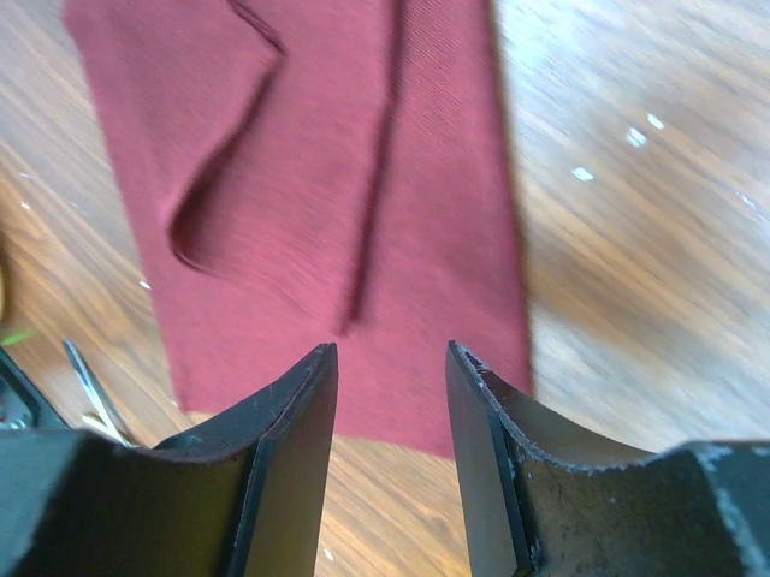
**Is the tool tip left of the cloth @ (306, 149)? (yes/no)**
No

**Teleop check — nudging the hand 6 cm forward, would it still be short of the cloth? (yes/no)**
Yes

